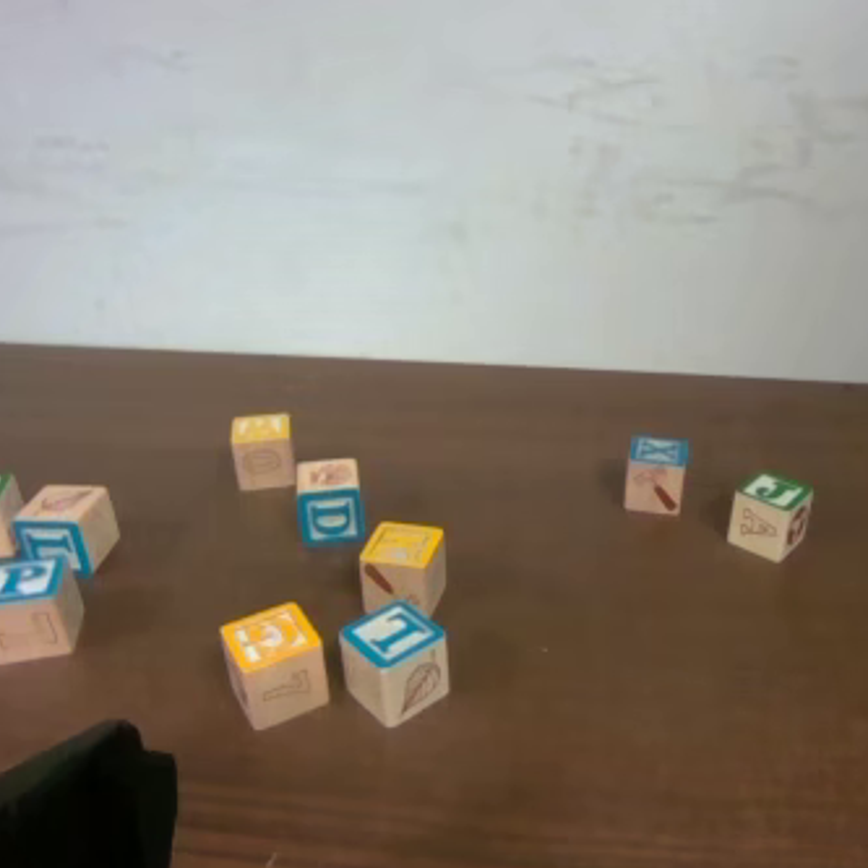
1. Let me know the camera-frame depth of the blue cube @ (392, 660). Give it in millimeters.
316
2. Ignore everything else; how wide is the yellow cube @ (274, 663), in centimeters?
3.5
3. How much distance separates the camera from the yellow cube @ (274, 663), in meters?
0.316
